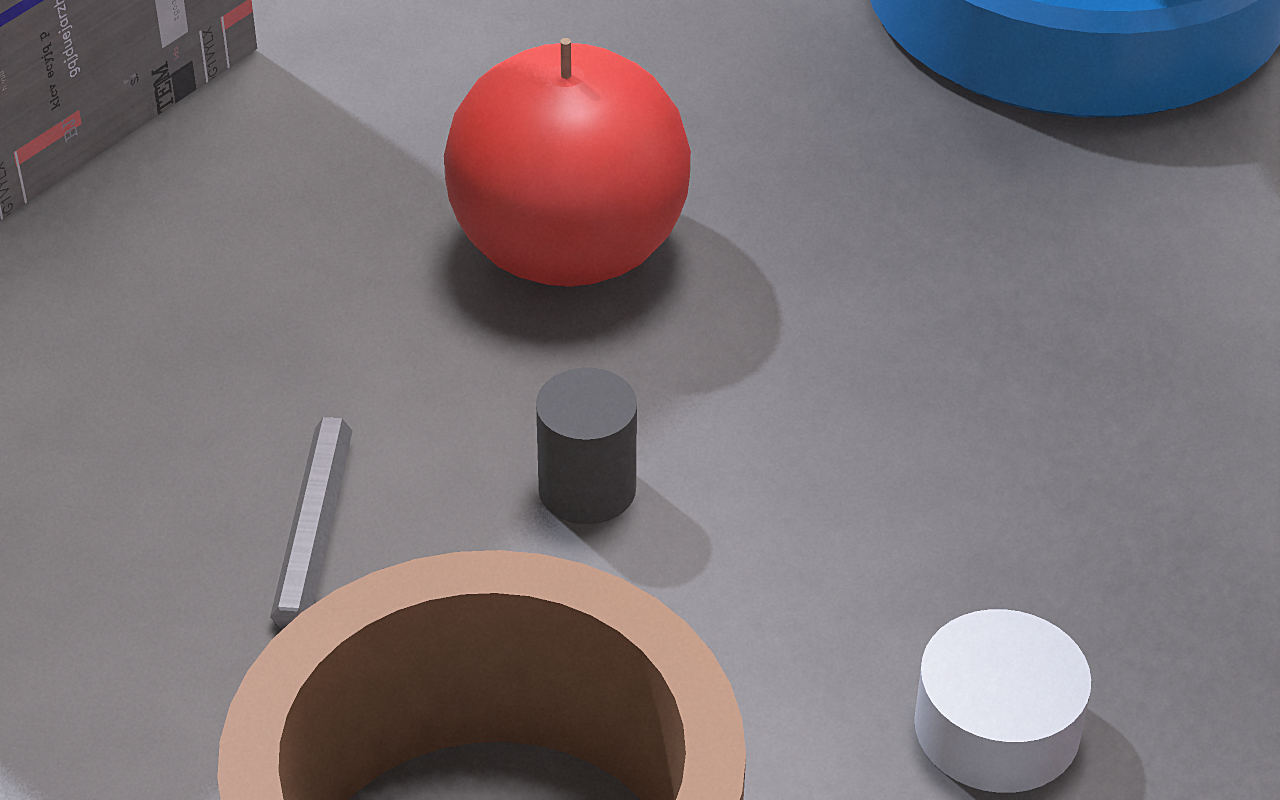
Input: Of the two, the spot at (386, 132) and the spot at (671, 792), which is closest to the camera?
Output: spot at (671, 792)
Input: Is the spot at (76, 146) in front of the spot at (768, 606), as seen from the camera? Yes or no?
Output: no
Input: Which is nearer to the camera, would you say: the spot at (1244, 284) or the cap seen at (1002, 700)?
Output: cap seen at (1002, 700)
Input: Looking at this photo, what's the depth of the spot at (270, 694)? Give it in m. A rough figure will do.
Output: 0.50
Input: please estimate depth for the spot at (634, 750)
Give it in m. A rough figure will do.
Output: 0.54
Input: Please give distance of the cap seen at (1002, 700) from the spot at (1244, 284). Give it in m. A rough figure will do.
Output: 0.16
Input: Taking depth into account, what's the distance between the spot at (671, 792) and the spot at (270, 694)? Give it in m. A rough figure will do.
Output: 0.08
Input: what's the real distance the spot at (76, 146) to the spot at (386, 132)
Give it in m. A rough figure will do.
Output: 0.08
